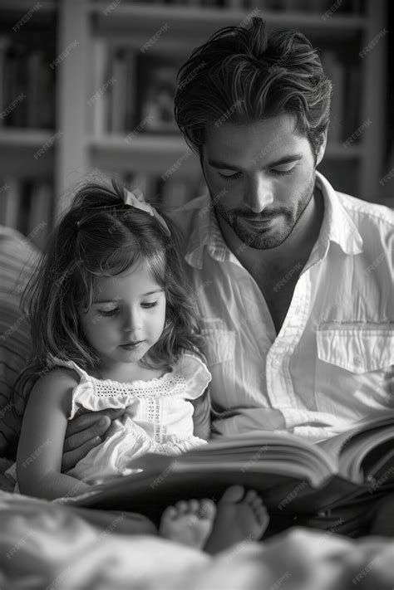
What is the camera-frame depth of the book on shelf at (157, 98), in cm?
273.8
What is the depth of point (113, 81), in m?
2.701
